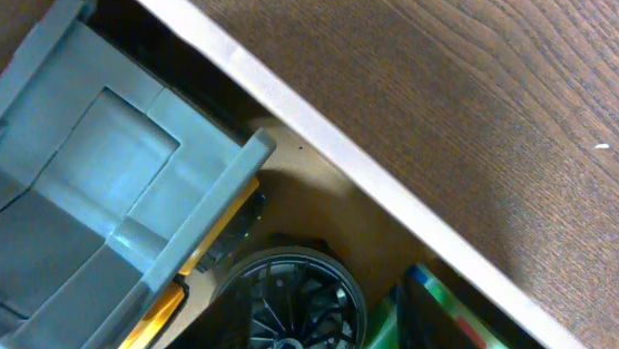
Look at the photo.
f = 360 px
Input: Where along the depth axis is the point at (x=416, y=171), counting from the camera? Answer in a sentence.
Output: That's 0.140 metres.
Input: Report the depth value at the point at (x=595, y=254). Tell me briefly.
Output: 0.149 metres from the camera.
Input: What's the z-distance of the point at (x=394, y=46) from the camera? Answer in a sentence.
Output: The depth is 0.134 metres.
